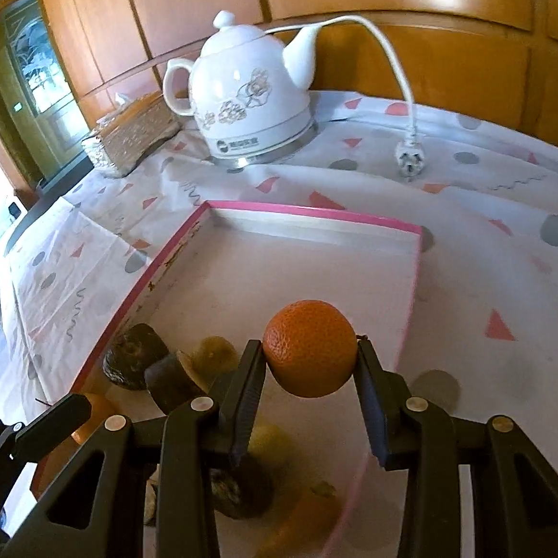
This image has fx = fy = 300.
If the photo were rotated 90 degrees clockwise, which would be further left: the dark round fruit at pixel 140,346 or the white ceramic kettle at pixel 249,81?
The dark round fruit
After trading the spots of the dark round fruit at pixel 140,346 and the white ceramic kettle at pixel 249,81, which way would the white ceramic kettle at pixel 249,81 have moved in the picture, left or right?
Left
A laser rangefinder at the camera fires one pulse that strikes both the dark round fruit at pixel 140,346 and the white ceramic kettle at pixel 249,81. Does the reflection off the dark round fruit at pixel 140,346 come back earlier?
Yes
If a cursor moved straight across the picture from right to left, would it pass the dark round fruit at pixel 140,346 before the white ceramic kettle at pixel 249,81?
No
